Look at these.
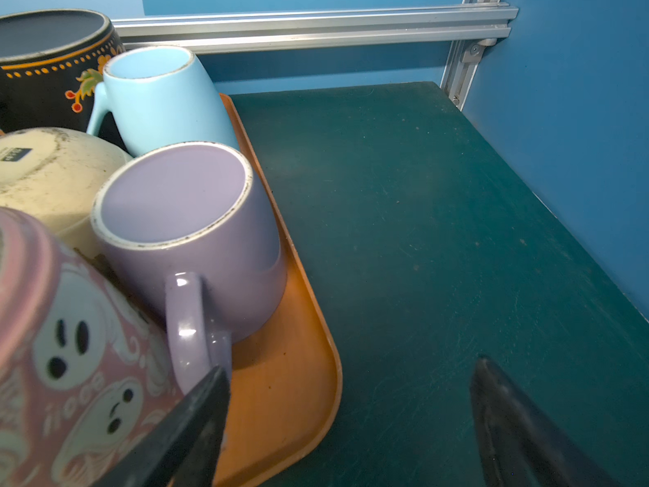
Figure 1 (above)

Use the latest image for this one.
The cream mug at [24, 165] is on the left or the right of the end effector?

left

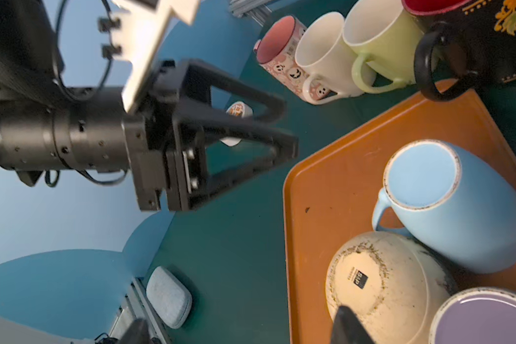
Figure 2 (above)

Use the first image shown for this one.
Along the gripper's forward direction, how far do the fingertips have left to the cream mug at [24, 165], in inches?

3.0 in

